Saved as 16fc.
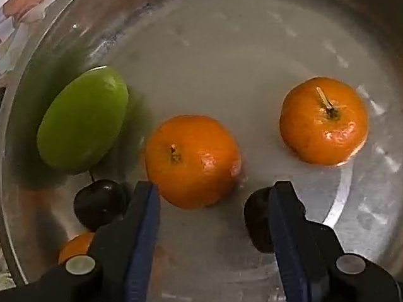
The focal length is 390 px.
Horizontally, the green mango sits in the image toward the left.
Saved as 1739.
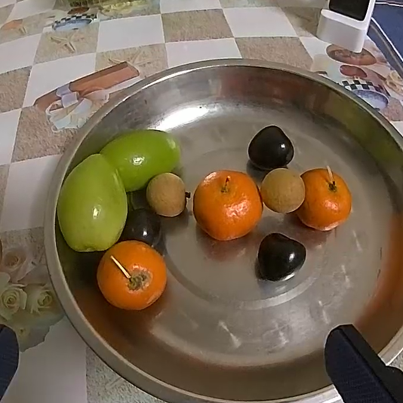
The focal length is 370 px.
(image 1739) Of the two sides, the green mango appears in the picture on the left.
